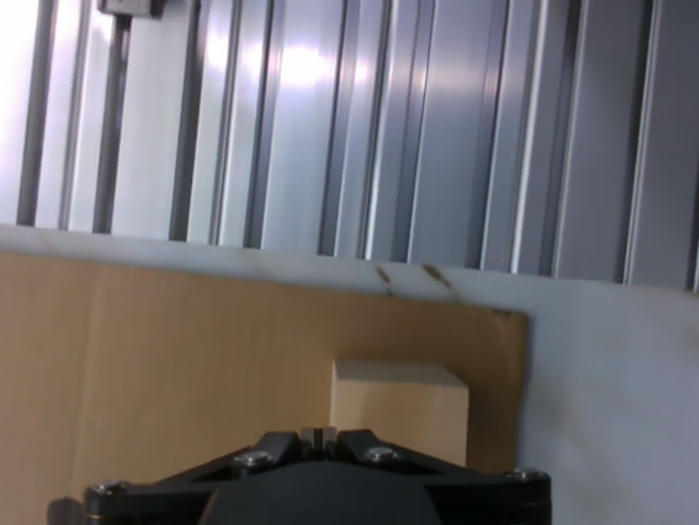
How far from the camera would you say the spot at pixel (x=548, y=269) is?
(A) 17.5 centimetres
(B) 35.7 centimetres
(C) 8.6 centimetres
(B) 35.7 centimetres

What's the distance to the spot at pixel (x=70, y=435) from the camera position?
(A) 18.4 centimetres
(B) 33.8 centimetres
(B) 33.8 centimetres

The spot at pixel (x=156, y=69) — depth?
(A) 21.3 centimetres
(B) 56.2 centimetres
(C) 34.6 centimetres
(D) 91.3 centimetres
(C) 34.6 centimetres

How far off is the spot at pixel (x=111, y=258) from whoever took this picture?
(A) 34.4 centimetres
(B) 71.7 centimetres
(A) 34.4 centimetres

